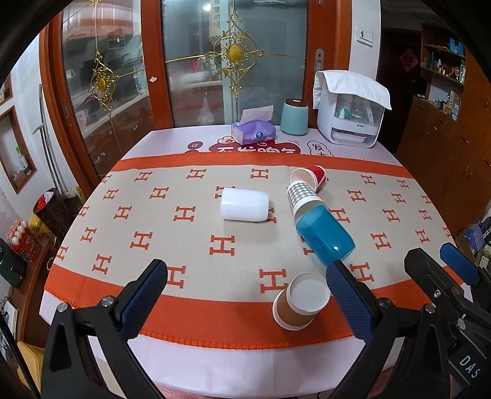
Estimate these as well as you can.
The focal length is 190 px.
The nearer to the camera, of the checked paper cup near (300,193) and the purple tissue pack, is the checked paper cup.
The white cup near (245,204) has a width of 6.3cm.
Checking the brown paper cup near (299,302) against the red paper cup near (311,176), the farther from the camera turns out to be the red paper cup.
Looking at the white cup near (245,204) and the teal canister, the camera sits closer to the white cup.
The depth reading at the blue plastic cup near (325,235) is 29.8cm.
